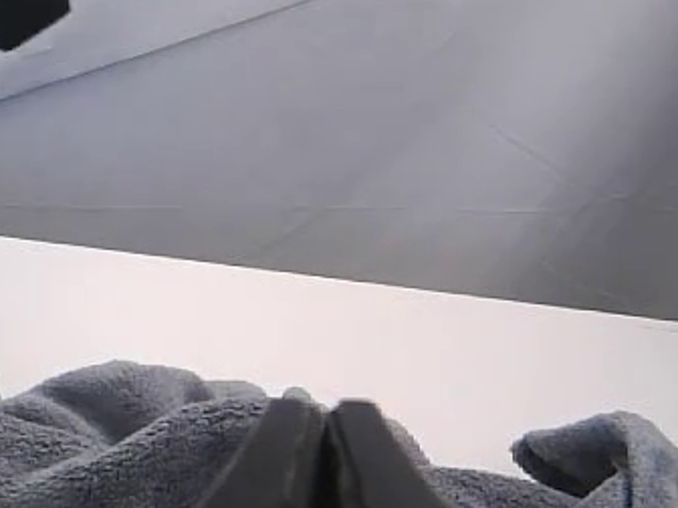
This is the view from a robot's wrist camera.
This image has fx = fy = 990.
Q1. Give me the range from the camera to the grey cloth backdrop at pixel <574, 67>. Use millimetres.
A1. Its depth is about 1038 millimetres.

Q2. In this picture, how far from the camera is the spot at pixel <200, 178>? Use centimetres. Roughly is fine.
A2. It's roughly 111 centimetres from the lens.

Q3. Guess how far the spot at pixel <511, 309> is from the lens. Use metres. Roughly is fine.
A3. 0.71 metres from the camera.

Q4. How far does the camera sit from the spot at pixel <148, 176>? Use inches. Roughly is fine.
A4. It's roughly 44 inches from the lens.

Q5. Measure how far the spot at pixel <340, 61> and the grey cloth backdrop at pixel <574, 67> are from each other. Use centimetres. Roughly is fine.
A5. Best guess: 24 centimetres.

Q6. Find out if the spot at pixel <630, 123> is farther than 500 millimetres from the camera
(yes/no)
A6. Yes

